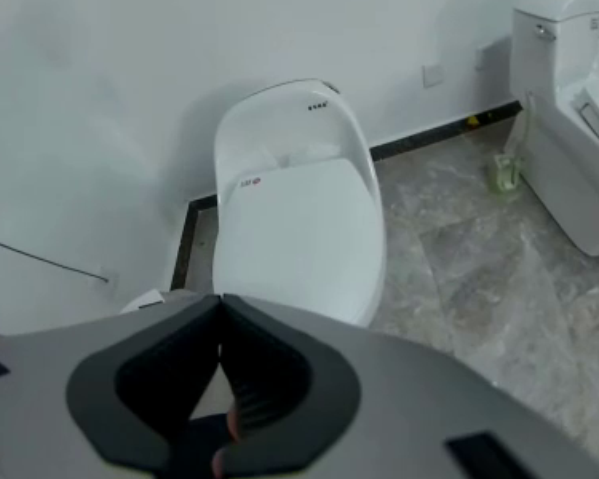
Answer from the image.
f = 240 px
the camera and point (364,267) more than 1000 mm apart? no
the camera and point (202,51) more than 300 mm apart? yes
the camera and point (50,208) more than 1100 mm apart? no
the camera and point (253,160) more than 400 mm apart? yes
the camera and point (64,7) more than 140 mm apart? yes
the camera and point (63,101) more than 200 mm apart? yes
